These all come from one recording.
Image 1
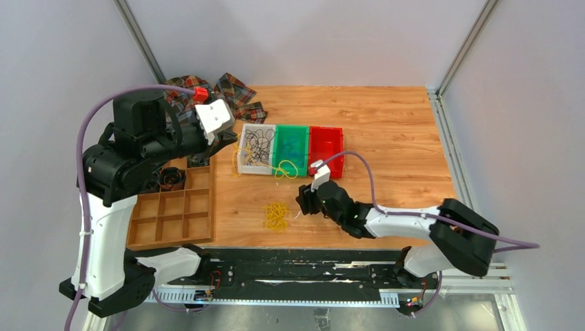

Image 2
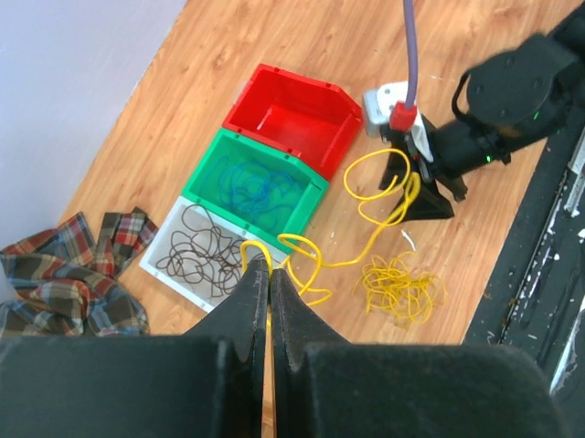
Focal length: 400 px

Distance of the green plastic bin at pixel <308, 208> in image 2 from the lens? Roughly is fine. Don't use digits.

fifty-seven centimetres

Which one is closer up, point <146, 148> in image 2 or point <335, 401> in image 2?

point <335, 401> in image 2

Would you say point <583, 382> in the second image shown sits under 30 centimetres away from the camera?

no

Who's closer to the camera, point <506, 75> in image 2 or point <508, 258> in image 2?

point <506, 75> in image 2

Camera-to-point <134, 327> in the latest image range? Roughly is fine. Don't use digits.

sixty centimetres

